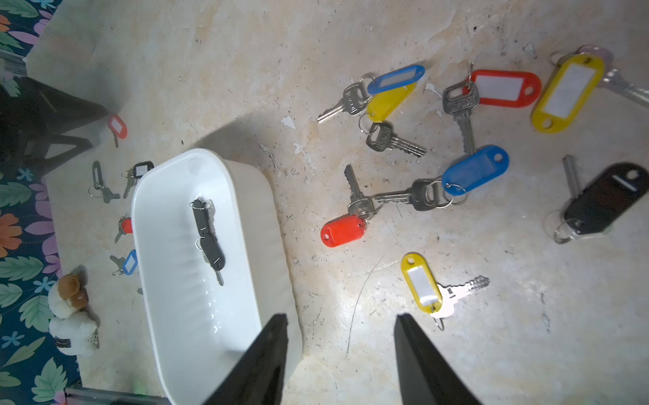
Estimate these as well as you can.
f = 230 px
Would turning the camera to the right make the black-tagged key at (591, 204) drift toward the edge of the frame? No.
Seen by the camera, which item is not farther right, the black-tagged key at (591, 204) or the red-tagged key at (341, 231)? The red-tagged key.
If you widened the canvas to add room next to the red-tagged key at (341, 231) on the side away from the yellow-tagged key at (580, 73), which edge would you extend, left or right? Left.
